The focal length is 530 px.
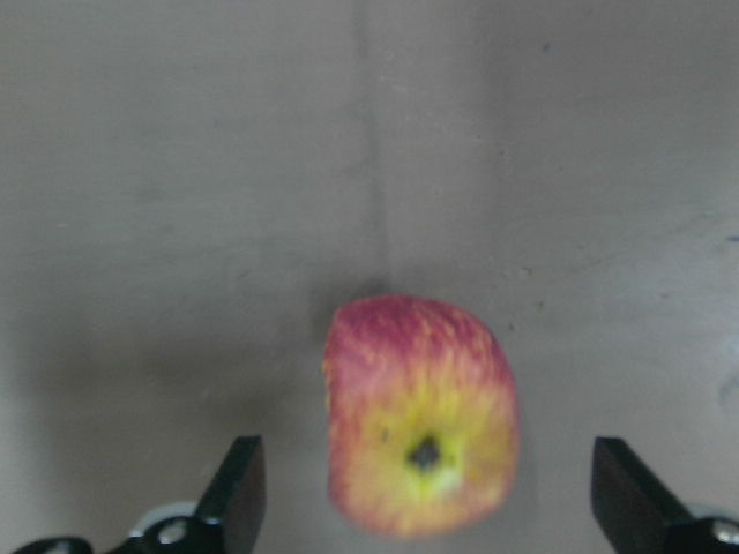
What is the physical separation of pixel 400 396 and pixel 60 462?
0.511 ft

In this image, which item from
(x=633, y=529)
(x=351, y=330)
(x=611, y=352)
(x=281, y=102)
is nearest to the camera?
(x=633, y=529)

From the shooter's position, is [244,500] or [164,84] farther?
[164,84]

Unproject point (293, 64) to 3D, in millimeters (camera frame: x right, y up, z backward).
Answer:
(-31, 82, -207)

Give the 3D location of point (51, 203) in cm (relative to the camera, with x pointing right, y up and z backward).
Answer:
(-12.6, 2.8, -20.8)

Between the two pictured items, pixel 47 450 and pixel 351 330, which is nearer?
pixel 351 330

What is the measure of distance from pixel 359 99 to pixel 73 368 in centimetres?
16.0

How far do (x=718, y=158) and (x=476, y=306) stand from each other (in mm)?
123

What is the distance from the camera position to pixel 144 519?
218mm

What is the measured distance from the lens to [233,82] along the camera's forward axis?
20.6 cm

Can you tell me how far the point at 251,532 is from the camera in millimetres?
134

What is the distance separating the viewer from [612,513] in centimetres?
13.4

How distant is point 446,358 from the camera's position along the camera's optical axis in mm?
177

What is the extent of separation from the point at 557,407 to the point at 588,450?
0.088 ft

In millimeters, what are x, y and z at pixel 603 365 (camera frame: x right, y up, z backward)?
(103, -40, -240)

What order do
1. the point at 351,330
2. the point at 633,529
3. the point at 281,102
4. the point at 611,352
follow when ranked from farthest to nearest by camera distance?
the point at 611,352 > the point at 281,102 > the point at 351,330 > the point at 633,529

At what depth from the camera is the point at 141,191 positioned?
0.692ft

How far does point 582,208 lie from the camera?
0.748ft

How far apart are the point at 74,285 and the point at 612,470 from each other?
0.202 meters

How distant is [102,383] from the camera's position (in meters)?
0.222

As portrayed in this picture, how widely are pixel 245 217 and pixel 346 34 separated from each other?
82 millimetres

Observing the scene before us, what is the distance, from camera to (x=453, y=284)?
228 mm
